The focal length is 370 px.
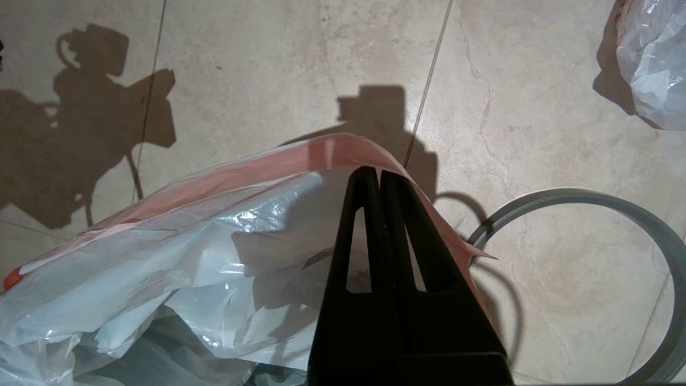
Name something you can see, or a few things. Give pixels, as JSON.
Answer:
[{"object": "grey ring", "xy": [561, 196]}]

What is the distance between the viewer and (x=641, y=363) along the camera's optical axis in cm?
38.9

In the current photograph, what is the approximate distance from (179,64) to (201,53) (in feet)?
0.090

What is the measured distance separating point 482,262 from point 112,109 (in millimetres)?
451

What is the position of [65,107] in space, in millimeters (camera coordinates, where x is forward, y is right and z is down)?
(432, -324, -100)

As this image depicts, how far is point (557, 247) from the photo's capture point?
0.380 meters

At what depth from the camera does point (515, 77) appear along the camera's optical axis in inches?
14.21

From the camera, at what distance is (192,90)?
1.341ft

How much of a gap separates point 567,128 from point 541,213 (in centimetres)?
8.9

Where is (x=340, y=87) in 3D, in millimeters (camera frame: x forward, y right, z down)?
(386, -3, -111)

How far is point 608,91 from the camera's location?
0.351 metres

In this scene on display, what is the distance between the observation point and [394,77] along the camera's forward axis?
377 millimetres

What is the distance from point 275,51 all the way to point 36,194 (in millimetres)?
345

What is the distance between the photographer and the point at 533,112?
1.191 ft

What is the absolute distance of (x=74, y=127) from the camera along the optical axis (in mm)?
434
